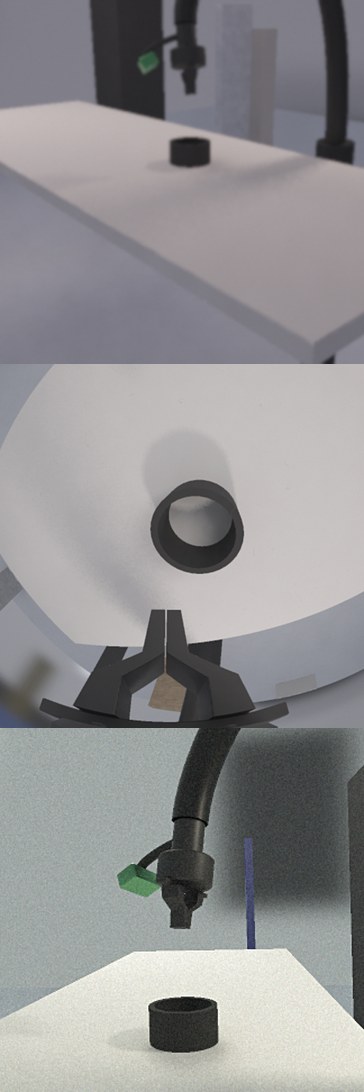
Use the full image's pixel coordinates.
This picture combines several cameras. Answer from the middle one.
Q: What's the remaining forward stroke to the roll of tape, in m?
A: 0.127 m
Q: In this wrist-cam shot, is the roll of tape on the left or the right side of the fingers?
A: right
